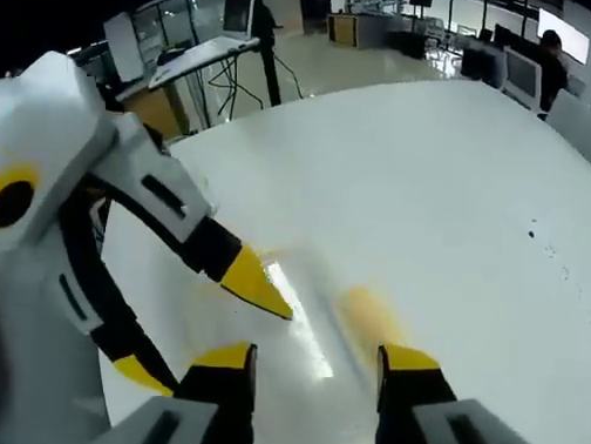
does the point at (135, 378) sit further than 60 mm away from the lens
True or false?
True.
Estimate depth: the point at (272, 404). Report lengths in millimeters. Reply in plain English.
It's roughly 168 mm from the lens.
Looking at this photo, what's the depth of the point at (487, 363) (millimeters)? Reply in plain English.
That's 152 mm.
